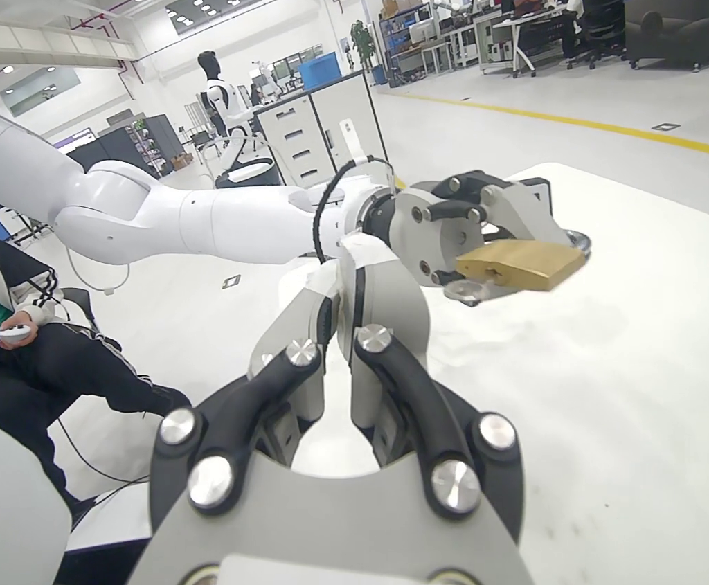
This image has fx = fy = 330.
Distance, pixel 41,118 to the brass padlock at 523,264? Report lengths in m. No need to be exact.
7.7m.

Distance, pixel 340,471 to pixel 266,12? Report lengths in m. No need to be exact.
7.1m.

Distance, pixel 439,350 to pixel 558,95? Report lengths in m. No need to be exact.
4.0m.

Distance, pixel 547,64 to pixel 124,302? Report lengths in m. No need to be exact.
5.6m.

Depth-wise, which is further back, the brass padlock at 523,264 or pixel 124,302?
Pixel 124,302.

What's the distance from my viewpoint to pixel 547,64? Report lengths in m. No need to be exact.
4.2m.

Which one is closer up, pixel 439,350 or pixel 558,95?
Pixel 439,350.

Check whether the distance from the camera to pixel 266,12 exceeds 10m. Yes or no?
No.

